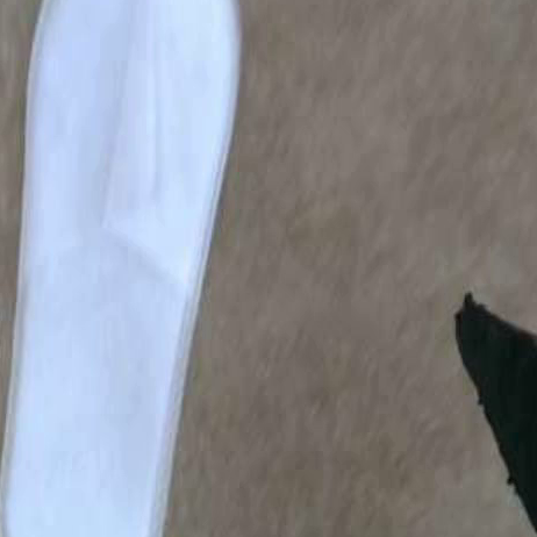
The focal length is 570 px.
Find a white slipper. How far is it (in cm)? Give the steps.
Location: (135, 47)
Edges: (19, 254), (202, 272)
Size in pixels = sqrt((202 - 19)**2 + (272 - 254)**2) = 184 px
Real size ~ 9.7 cm
Depth = focal length * real size / size in pixels = 570 * 9.7 / 184 = 30.0 cm
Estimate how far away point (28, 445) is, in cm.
28.2
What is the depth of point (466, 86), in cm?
28.0
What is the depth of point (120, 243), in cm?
27.8
